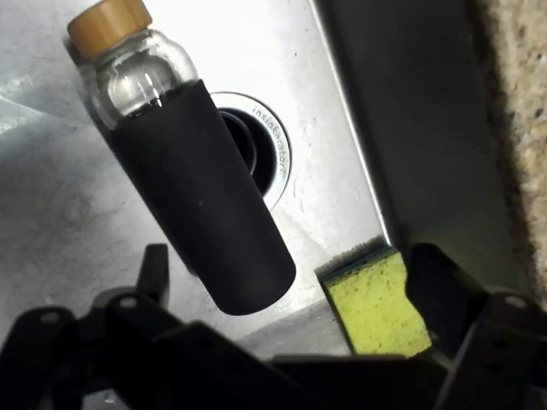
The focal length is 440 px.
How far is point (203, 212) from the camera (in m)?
0.31
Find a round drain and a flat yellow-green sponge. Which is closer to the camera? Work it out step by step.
Round drain: pixel (276, 144), depth ≈ 38.0 cm
Flat yellow-green sponge: pixel (378, 305), depth ≈ 43.0 cm
Comparison: 38.0 < 43.0
Answer: round drain
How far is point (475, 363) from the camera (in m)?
0.09
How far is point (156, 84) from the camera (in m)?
0.29
